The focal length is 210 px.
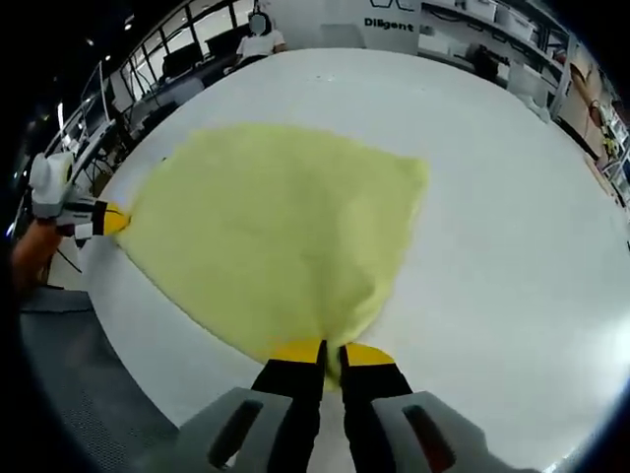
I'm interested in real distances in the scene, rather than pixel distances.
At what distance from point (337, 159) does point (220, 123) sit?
251mm

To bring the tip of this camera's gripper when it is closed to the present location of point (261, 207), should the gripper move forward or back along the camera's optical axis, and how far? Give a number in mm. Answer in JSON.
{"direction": "forward", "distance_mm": 40}

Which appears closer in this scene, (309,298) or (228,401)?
(228,401)

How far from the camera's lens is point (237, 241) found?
15.5cm

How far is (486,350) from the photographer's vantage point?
4.04 inches

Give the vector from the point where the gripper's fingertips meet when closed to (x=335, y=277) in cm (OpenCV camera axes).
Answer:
(-0.7, -3.6, 0.4)

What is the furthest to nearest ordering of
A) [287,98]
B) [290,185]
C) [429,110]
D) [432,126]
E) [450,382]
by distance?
[287,98] → [429,110] → [432,126] → [290,185] → [450,382]

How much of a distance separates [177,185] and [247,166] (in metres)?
0.103

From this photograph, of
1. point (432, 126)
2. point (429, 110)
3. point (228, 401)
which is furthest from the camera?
point (429, 110)

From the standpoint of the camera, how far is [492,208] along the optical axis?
0.514 feet

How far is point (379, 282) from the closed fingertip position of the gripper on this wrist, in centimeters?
3.9

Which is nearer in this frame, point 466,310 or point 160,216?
point 466,310

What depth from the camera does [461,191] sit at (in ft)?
0.550

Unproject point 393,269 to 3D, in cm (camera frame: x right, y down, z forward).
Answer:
(4.5, 1.5, 13.6)

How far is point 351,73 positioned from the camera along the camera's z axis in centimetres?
35.6

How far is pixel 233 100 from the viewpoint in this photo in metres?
0.336

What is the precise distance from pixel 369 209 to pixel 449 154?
143 mm

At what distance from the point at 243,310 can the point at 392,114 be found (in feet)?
0.969

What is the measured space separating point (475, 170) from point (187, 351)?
33.1 cm

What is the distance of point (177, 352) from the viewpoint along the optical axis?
0.119 m

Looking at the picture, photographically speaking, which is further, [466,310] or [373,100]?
[373,100]

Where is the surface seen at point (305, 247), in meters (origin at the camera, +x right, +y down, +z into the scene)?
(-0.016, 0.001, 0.146)

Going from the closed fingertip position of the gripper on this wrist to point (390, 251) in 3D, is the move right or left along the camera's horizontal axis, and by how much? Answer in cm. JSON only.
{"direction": "right", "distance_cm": 3.2}

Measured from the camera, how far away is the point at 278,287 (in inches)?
5.34

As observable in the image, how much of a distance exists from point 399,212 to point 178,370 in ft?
0.719

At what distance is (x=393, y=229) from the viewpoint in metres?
0.147

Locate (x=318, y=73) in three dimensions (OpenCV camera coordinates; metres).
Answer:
(-0.023, -0.414, 0.368)
